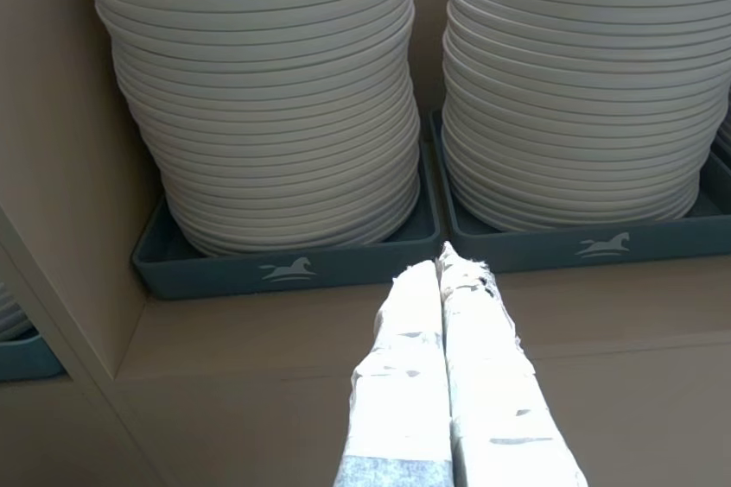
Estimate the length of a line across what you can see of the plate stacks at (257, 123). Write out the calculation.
True size ~ 21.3 cm
Edge pixels: (137, 123), (417, 123)
Apparent size = 417 - 137 = 280 px
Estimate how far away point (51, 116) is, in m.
0.355
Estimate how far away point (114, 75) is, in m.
0.431
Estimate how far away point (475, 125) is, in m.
0.429
